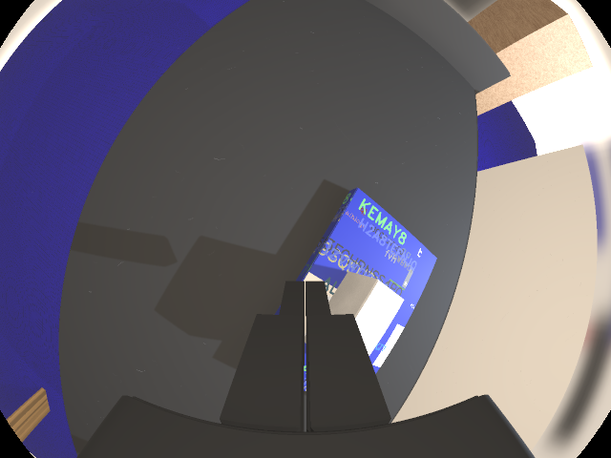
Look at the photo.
[request] In which lateral direction, left or right, does the block sit relative to the gripper? Tell me briefly.
[reply] Easy: right.
[request] Is the gripper to the left of the spot at pixel (364, 265) in the image?
[reply] Yes.
[request] In this wrist-cam shot, is the spot at pixel (179, 150) on the left or the right side of the fingers? Tell me briefly.
[reply] left
[request] How far forward must the end effector still travel before its fingertips come level with the spot at pixel (364, 265)? Tell me briefly.
[reply] Close to 5.9 centimetres.
[request] Compared with the jaws, is the spot at pixel (430, 181) on the left or the right? Answer in a sentence.
[reply] Pretty sure it's right.
[request] After going 9 centimetres forward, am I still short of the spot at pixel (179, 150)?
[reply] No.
